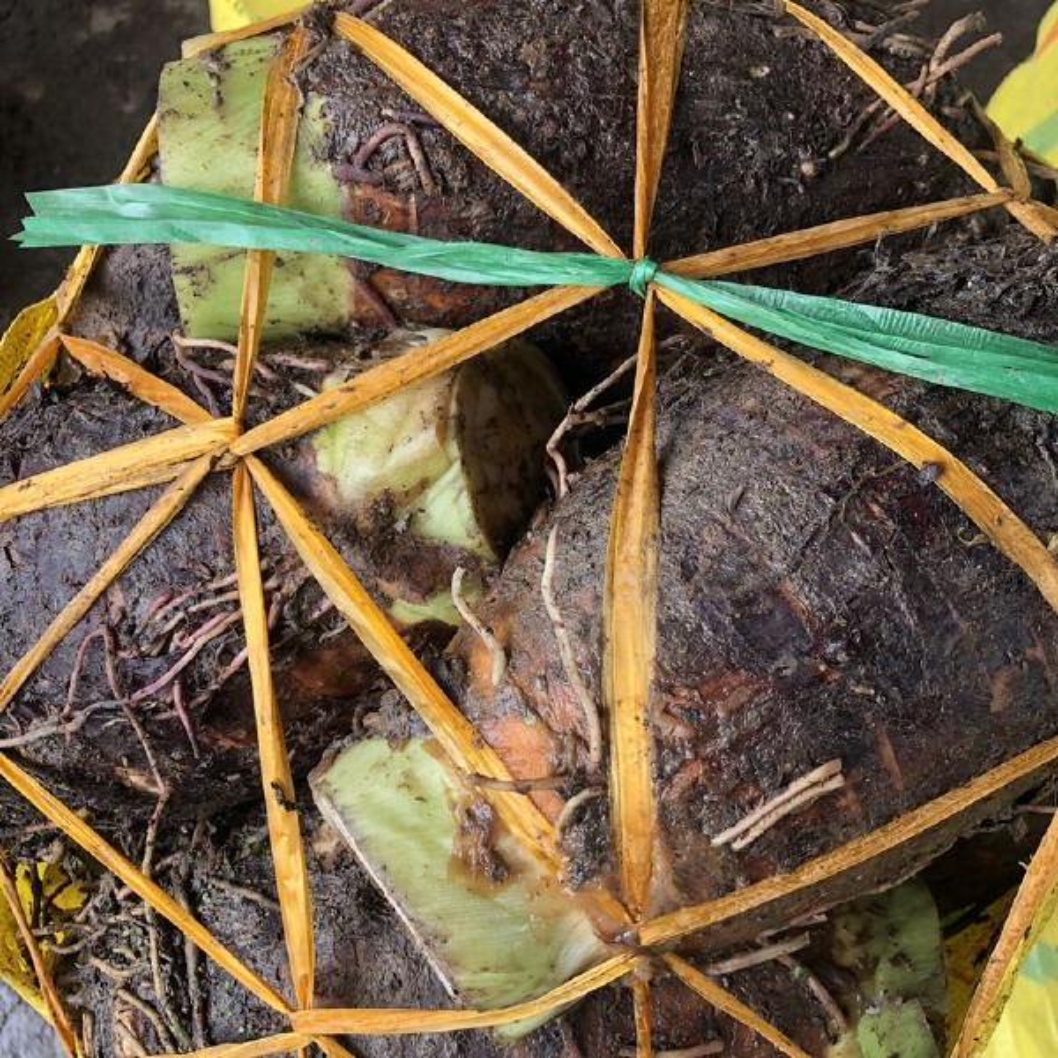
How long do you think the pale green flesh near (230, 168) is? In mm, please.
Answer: 67 millimeters.
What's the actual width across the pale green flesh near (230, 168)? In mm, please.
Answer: 40 millimeters.
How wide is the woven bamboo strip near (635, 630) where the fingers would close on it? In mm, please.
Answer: 10 millimeters.
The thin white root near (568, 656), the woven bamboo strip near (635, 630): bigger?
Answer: The woven bamboo strip.
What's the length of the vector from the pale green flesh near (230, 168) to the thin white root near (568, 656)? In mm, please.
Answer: 139 millimeters.
